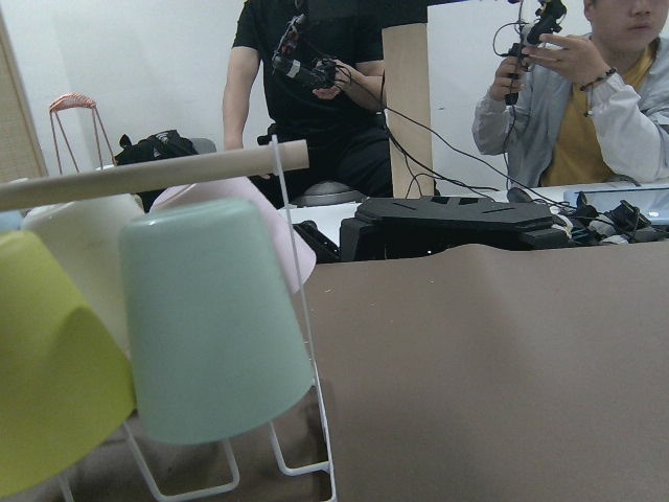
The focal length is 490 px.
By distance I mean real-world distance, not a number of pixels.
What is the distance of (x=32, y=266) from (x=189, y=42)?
2.360 meters

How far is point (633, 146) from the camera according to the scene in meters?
1.075

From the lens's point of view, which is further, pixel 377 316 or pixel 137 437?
pixel 377 316

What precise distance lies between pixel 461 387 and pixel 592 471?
0.305 feet

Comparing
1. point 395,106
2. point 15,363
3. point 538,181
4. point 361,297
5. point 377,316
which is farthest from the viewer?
point 538,181

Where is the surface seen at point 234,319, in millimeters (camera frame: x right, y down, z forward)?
(-38, 25, 186)

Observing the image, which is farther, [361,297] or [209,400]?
[361,297]

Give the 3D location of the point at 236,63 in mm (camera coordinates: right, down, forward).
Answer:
(-311, -603, 1538)

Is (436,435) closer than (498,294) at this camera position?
Yes

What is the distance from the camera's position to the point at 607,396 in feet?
0.984

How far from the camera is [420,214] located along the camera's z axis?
0.603 metres

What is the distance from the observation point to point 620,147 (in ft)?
3.573

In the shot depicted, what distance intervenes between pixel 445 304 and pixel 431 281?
0.173 feet

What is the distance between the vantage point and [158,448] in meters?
0.304

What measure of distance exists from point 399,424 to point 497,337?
0.404 ft

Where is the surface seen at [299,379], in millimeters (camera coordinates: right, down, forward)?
(-15, 52, 204)

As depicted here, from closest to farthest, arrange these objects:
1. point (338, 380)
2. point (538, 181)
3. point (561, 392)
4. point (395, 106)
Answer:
point (561, 392)
point (338, 380)
point (395, 106)
point (538, 181)

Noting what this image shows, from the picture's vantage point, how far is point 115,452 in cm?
30.5

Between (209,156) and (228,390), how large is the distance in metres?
0.111

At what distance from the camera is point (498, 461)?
10.34 inches

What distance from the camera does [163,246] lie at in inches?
7.06

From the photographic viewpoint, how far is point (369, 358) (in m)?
0.374

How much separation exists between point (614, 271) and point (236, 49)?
141.3cm
